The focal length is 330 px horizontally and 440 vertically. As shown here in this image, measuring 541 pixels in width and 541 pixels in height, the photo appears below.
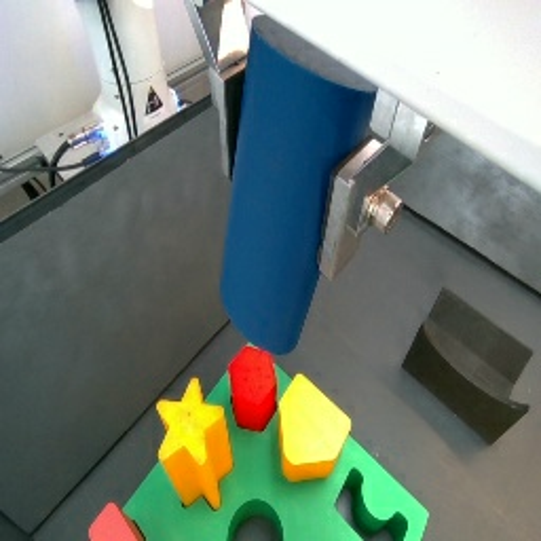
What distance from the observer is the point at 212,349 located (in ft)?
1.520

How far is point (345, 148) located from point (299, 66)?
0.029m

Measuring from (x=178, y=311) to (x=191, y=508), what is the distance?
185mm

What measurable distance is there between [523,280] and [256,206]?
55.4 centimetres

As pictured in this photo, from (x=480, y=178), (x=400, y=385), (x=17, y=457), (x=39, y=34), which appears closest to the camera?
(x=17, y=457)

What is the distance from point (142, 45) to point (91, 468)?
45.9cm

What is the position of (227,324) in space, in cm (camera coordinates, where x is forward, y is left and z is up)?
(48.4, 5.4, -5.6)

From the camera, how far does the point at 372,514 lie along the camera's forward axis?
1.033 feet

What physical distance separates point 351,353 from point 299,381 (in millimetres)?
156

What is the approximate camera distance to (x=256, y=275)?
149 millimetres

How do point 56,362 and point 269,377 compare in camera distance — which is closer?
point 269,377

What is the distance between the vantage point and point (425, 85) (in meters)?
0.065

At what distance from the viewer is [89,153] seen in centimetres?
61.4

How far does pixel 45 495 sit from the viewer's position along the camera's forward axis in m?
0.355

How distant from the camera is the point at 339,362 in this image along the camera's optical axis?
45.3cm

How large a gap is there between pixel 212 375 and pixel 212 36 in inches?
14.18

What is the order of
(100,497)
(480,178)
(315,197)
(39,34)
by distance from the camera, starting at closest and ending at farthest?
(315,197) < (100,497) < (480,178) < (39,34)

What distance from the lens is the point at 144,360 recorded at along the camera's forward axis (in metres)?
0.415

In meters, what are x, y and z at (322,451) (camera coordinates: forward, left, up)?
(0.295, -0.052, -0.120)

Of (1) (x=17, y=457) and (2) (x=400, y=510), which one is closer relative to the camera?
(2) (x=400, y=510)

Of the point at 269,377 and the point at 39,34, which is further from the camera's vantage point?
the point at 39,34

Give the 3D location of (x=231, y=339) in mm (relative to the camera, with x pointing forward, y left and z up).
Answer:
(472, 46, -71)

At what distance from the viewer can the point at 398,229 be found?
1.916 feet
